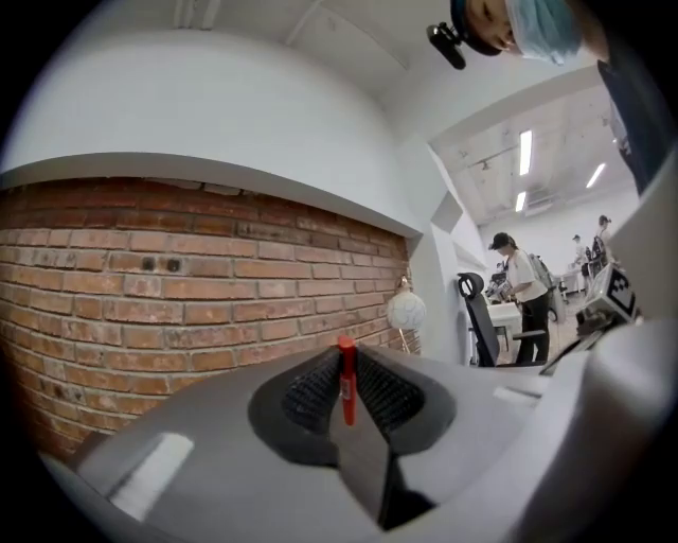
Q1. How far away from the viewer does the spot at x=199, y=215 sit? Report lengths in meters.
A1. About 0.340 m

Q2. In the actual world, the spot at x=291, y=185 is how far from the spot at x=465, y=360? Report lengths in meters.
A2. About 1.343 m

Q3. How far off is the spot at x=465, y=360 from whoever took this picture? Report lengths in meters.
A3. About 0.815 m

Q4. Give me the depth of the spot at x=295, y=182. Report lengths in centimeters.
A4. About 40.5 cm

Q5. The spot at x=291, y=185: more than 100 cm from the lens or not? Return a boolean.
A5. False

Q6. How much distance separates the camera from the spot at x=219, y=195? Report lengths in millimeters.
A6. About 383 mm

